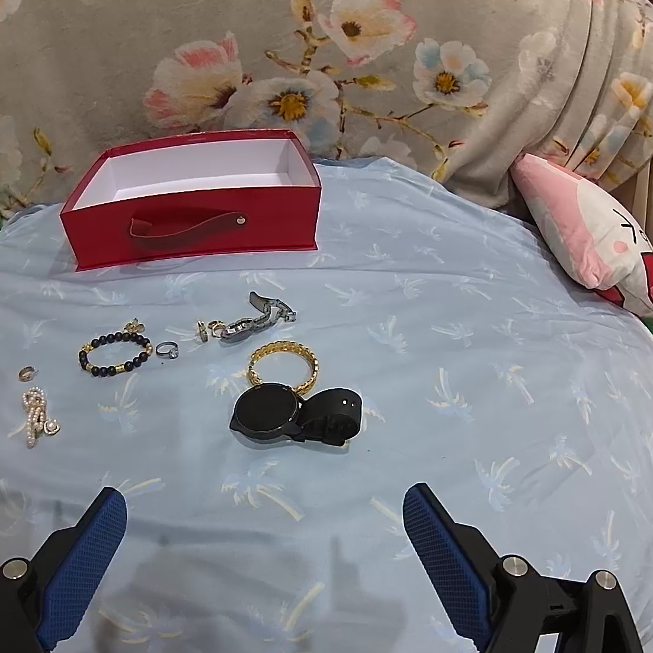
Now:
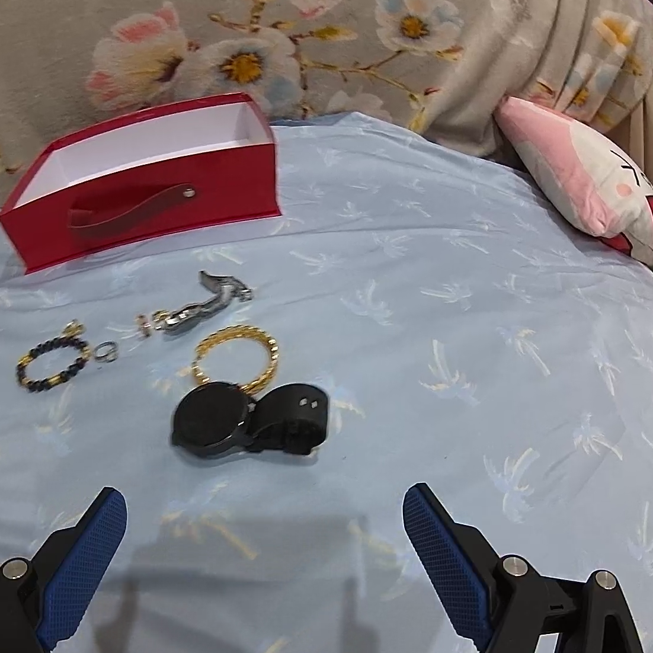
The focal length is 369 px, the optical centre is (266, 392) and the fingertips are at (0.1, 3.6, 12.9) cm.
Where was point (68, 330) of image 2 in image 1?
[129, 327]
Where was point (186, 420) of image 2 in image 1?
[246, 410]
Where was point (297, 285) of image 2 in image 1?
[331, 314]
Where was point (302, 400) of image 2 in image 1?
[343, 401]
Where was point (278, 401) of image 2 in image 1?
[322, 402]
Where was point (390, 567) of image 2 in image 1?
[401, 534]
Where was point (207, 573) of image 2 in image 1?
[260, 531]
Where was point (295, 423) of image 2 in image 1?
[334, 419]
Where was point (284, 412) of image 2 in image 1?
[327, 410]
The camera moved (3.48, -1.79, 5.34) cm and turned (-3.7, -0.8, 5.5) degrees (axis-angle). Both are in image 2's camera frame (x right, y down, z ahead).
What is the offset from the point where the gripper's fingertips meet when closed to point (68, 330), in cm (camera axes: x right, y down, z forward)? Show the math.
Same point in image 1: (129, 327)
Lens distortion: too large to triangulate
Depth: about 28.2 cm
Right of the camera: about -17.1 cm
Down from the camera: about -5.3 cm
Offset = (right, down, depth) - fingertips = (-17.1, -5.3, 28.2) - (0.1, 3.6, 12.9) = (-17.2, -8.9, 15.3) cm
Between the fingers? no
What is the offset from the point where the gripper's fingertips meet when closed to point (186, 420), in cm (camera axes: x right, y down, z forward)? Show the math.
Same point in image 1: (246, 410)
Lens distortion: small
Without the rotation = (246, 410) rotated by (3.7, 0.8, -5.5) degrees = (252, 388)
Shift in x = 252 - 186 = 66 px
Pixels from centre = 252 - 266 = -14 px
Depth = (focal length * move right - pixels from centre * move ahead) / shift = (369 * 3.48 - (-14) * 5.34) / 66 = (1284.12 - (-74.76)) / 66 = 1358.88 / 66 = 20.6 cm
Right of the camera = (x - centre x) * depth / focal length = (186 - 266) * 20.6 / 369 = -4.5 cm
Down from the camera = (y - centre y) * depth / focal length = (420 - 392) * 20.6 / 369 = 1.6 cm
Offset = (right, down, depth) - fingertips = (-4.5, 1.6, 20.6) - (0.1, 3.6, 12.9) = (-4.6, -2.0, 7.7) cm
Between the fingers? no
